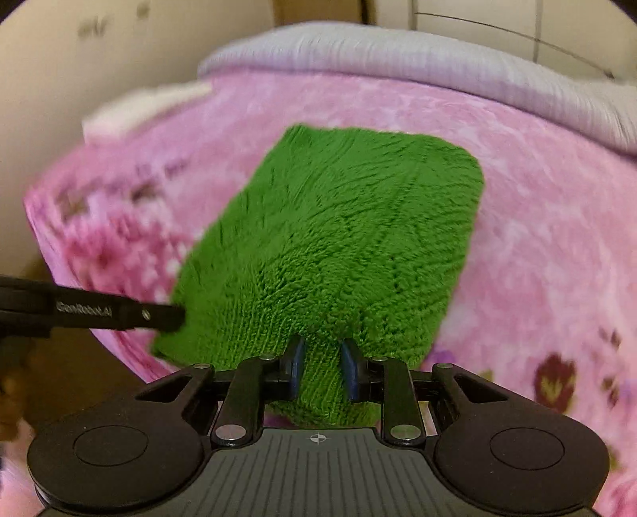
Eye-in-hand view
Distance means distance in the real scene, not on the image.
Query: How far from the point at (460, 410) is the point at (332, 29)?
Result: 101.7 cm.
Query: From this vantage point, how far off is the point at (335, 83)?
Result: 64.1 cm.
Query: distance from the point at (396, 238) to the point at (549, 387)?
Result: 15.6 cm.
